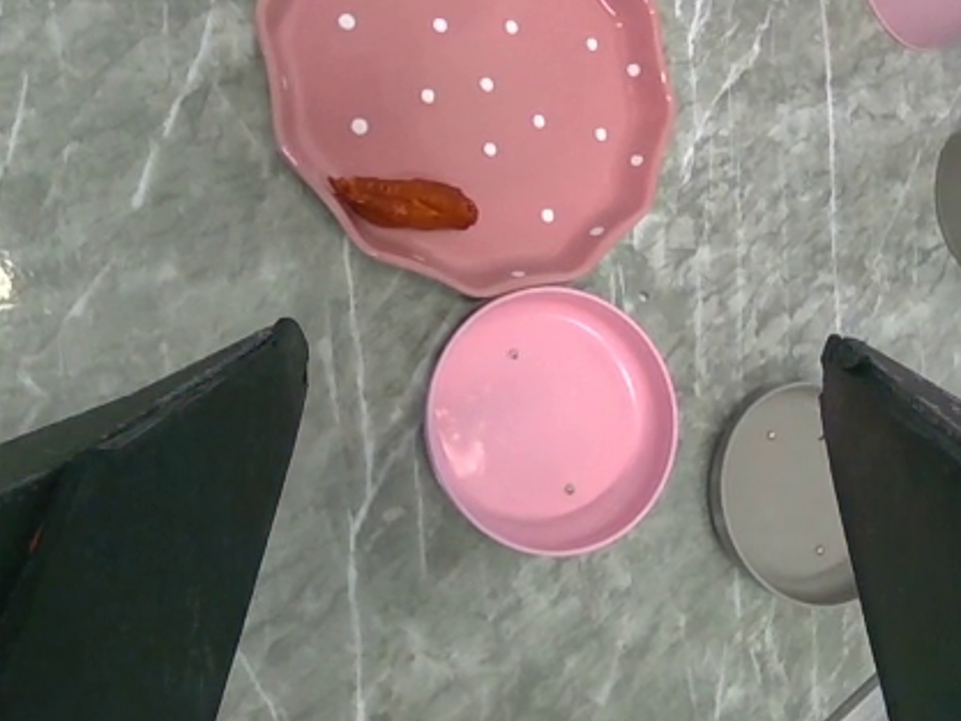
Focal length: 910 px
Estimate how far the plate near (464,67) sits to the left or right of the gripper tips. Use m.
left by 0.06
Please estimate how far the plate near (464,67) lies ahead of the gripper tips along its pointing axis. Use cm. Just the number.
23
